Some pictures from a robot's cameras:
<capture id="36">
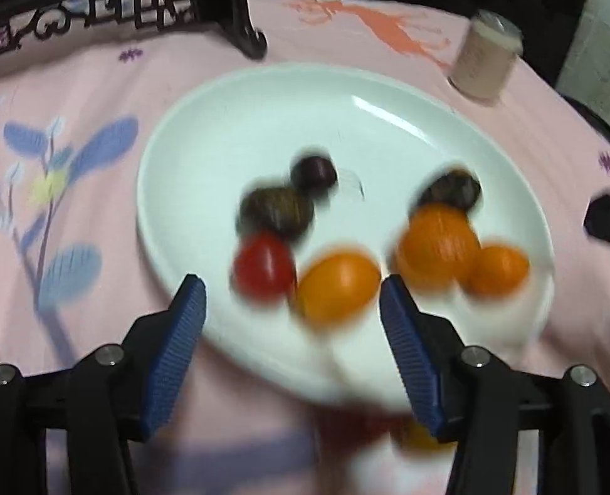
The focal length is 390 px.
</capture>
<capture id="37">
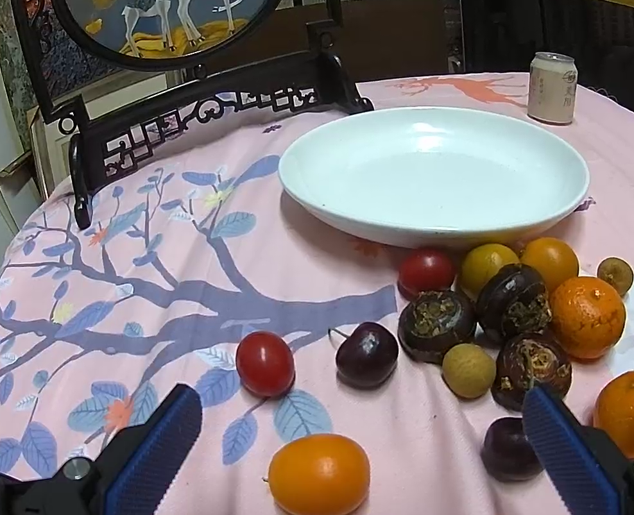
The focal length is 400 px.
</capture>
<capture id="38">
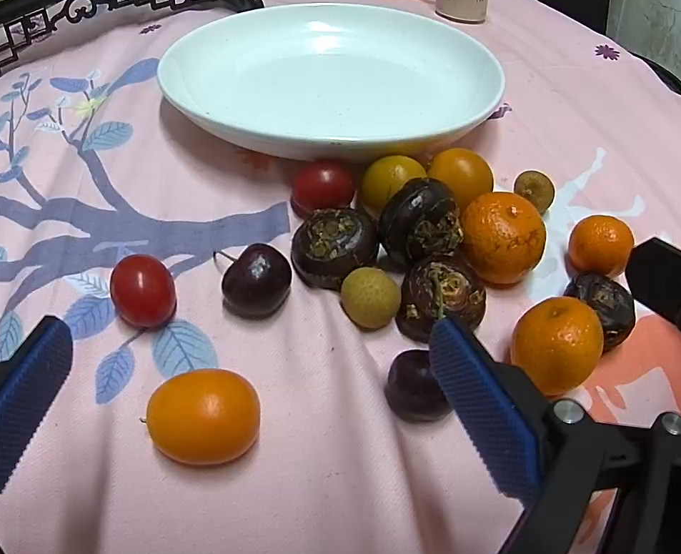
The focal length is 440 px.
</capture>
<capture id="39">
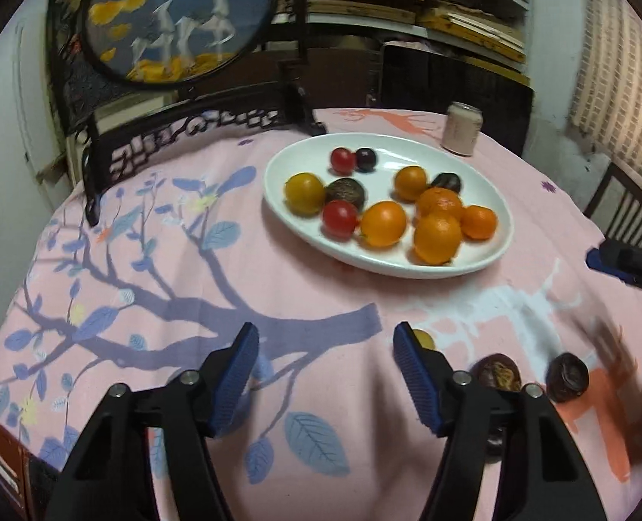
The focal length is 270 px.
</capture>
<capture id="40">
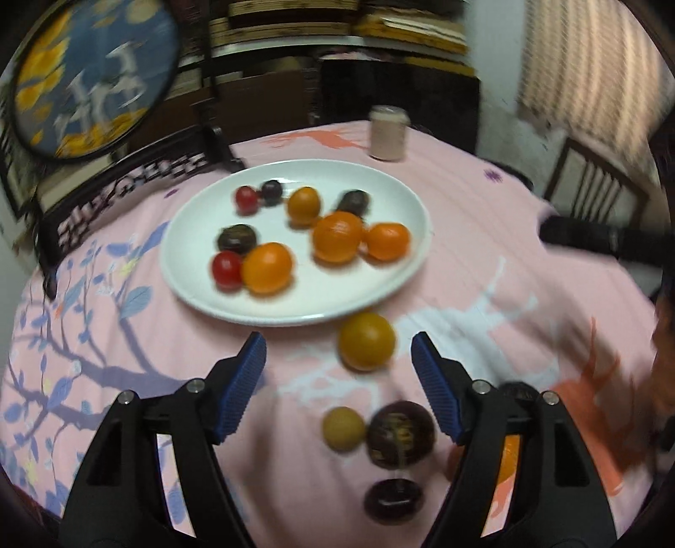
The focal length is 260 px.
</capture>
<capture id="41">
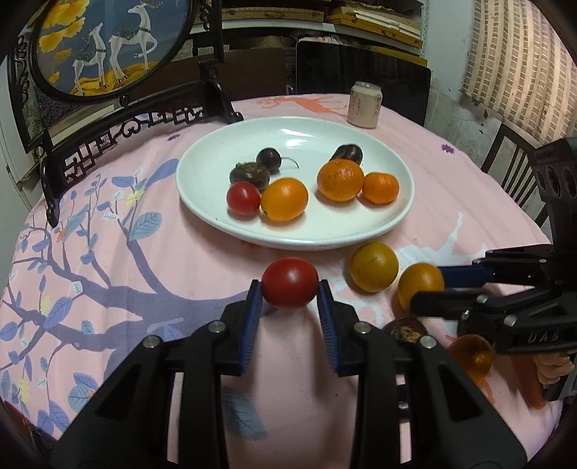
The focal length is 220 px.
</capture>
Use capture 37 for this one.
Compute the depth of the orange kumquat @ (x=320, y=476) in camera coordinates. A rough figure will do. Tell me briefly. Roughly 13 cm.
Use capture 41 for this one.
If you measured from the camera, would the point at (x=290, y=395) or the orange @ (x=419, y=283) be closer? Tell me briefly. It looks like the point at (x=290, y=395) is nearer.
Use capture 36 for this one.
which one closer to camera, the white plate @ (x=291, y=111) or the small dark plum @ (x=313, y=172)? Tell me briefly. That's the small dark plum.
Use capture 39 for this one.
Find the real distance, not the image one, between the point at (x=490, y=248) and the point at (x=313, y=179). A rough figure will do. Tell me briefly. It comes to 17 cm.
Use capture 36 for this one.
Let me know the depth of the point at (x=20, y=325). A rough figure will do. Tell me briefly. The camera is 15 cm from the point at (x=20, y=325).
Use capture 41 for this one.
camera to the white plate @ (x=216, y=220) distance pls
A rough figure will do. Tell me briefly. The depth is 15 cm.
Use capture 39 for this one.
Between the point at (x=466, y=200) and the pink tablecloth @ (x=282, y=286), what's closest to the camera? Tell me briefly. That's the pink tablecloth @ (x=282, y=286).
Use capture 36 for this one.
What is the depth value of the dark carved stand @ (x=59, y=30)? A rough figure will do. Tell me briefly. Somewhere near 25 cm.
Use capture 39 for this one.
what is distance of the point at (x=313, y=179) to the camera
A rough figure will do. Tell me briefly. Its depth is about 22 cm.
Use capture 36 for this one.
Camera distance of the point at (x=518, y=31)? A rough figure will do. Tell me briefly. It's about 32 cm away.
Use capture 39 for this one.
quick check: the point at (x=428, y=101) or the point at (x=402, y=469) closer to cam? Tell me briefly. It's the point at (x=402, y=469).
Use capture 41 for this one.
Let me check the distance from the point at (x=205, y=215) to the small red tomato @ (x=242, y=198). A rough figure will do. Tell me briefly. Looks like 4 cm.
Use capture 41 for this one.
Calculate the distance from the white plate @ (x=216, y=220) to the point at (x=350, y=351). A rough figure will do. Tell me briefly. Approximately 12 cm.
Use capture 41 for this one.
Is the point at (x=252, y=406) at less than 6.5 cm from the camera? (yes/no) No.
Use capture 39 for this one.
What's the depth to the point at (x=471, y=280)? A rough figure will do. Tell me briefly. The depth is 20 cm.
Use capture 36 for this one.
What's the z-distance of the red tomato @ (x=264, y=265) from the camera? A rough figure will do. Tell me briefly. Approximately 17 cm.
